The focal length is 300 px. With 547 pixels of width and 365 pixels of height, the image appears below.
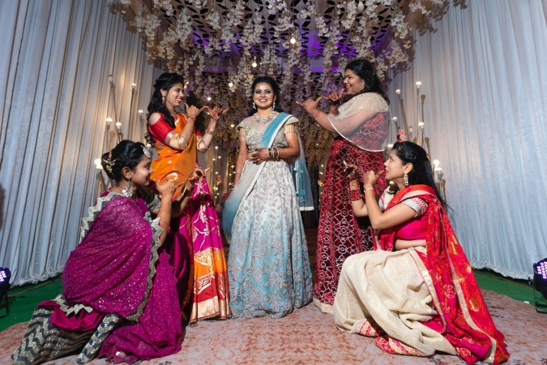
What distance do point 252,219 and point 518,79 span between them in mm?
3188

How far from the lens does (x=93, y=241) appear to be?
4.97ft

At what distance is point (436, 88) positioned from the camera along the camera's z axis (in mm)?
4555

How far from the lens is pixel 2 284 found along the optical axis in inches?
84.0

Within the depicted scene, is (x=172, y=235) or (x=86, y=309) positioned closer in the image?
(x=86, y=309)

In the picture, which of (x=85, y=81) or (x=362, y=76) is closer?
(x=362, y=76)

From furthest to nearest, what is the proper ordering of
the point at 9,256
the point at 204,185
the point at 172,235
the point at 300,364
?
the point at 9,256, the point at 204,185, the point at 172,235, the point at 300,364

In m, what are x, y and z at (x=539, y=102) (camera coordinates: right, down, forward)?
(2.59, -0.78, 2.93)

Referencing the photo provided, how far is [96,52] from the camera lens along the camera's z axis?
3998mm

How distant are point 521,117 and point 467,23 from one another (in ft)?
5.41

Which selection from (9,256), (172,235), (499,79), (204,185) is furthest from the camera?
(499,79)

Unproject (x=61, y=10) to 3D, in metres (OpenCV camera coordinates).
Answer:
(-2.30, -1.86, 3.26)

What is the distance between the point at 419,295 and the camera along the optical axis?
1593 mm

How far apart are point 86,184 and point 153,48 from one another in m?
2.81

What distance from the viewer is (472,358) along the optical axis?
1.40 meters

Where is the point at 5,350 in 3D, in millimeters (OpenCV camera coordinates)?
(-1377, 862, 1544)

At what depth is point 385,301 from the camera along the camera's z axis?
161 cm

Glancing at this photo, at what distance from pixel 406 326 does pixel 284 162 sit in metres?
1.35

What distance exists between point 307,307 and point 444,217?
1.20 meters

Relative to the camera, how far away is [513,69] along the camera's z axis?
3215mm

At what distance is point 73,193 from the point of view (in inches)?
149

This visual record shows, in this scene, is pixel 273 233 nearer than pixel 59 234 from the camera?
Yes

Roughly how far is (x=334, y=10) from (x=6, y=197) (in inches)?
206
